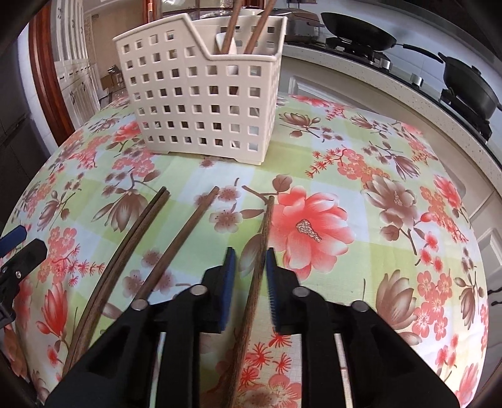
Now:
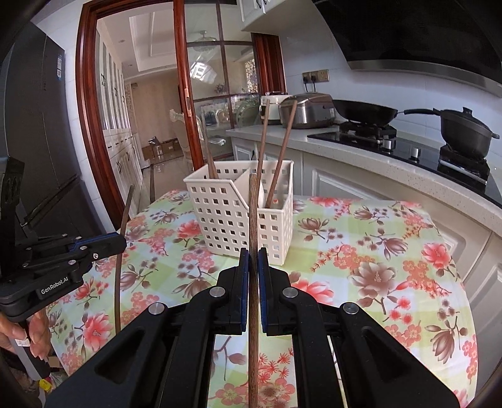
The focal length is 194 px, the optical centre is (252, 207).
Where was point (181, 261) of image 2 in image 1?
[111, 171]
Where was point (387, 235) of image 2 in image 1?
[395, 151]
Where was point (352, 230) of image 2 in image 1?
[353, 135]
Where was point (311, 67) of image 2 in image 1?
out of view
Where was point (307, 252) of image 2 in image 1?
[297, 151]
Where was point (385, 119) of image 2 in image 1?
[381, 45]
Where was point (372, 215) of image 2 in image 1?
[372, 126]
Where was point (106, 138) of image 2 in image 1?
[58, 69]
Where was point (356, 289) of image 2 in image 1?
[376, 211]
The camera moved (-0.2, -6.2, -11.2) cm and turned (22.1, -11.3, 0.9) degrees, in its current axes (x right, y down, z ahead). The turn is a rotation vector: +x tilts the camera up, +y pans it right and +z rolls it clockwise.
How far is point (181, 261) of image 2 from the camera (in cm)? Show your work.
Match in image 1: (111, 171)
Lens distortion: too large to triangulate
Depth by eye ≈ 33.5 cm
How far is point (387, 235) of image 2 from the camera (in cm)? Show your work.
Match in image 1: (395, 151)
Lens distortion: too large to triangulate
Depth by eye ≈ 31.8 cm
